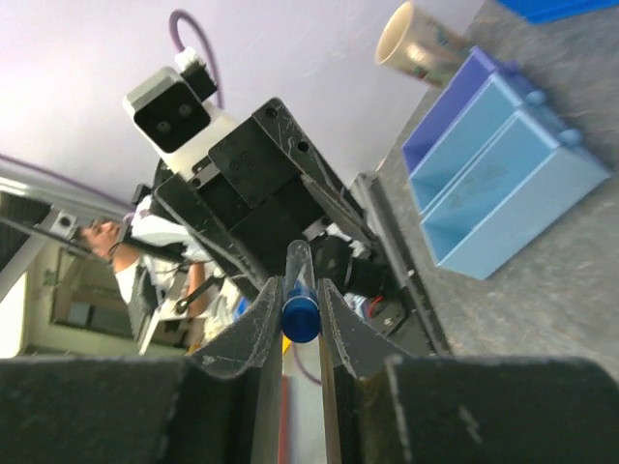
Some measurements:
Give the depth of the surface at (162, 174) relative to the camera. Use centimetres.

Seen from the camera, the surface at (162, 174) lies at a depth of 32cm.

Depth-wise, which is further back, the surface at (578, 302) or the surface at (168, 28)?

From the camera's viewpoint, the farther of the surface at (578, 302) and the surface at (168, 28) is the surface at (168, 28).

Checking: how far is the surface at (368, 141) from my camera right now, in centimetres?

Along the camera's viewing axis, the surface at (368, 141) is 82cm out.

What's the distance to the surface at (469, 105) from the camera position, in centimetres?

The estimated depth of the surface at (469, 105) from the camera is 45cm.

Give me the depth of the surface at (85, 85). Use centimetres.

The camera is separated from the surface at (85, 85) by 69cm.

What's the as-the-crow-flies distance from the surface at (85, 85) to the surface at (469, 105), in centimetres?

The real-world distance between the surface at (85, 85) and the surface at (469, 105) is approximately 66cm.

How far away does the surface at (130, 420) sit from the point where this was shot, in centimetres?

The distance between the lens and the surface at (130, 420) is 3cm.

